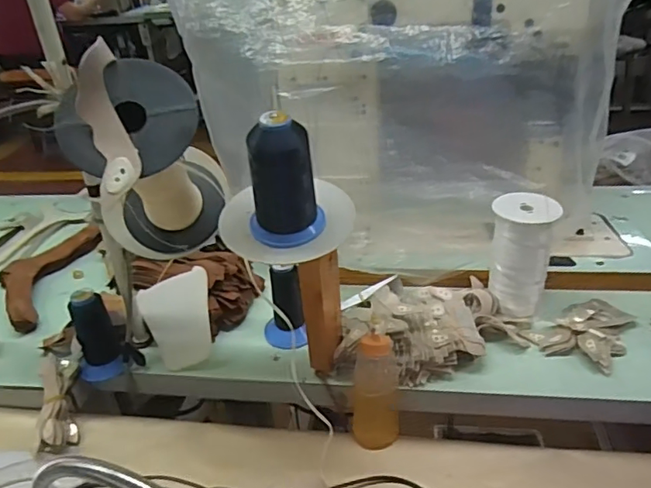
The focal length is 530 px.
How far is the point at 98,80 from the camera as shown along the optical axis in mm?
370

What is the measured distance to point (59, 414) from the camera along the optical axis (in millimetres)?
620

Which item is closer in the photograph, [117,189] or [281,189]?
[117,189]

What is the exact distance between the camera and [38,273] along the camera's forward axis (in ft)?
2.666

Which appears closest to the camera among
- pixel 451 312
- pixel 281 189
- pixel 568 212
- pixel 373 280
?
pixel 281 189

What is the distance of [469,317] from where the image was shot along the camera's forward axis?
65.3 centimetres

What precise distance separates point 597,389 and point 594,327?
0.085m

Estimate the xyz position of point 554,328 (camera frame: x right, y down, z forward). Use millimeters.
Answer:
(288, 107, 666)

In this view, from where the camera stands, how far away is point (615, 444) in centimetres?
124.4

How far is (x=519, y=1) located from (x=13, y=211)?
3.278 ft

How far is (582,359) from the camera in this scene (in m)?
0.621

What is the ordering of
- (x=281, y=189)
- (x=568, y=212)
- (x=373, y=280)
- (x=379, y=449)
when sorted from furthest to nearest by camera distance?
(x=568, y=212)
(x=373, y=280)
(x=379, y=449)
(x=281, y=189)

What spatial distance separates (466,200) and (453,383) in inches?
10.23

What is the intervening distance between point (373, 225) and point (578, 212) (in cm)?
31.8

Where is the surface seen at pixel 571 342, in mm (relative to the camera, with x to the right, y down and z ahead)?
(296, 119, 637)

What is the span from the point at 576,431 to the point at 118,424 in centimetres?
108.1

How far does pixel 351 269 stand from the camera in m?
0.751

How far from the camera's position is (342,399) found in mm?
639

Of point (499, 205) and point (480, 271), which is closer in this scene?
point (499, 205)

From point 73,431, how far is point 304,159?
437 mm

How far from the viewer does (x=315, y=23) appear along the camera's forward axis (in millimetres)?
688

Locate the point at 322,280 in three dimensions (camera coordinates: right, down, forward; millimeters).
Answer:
(-4, 39, 569)

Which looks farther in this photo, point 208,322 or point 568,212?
point 568,212
